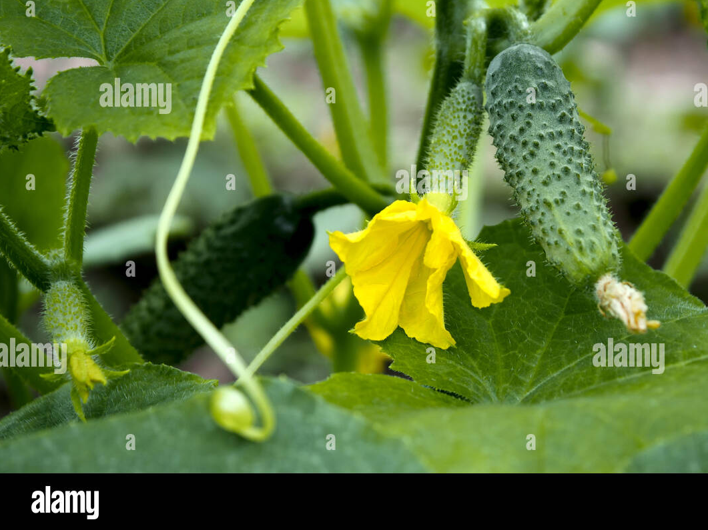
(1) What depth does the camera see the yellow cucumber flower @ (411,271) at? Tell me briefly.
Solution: That's 12.9 inches.
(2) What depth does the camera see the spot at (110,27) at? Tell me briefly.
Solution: That's 13.0 inches.
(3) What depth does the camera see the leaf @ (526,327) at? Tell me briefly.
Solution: That's 13.3 inches.
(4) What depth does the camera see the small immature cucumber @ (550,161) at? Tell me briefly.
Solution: That's 12.4 inches.
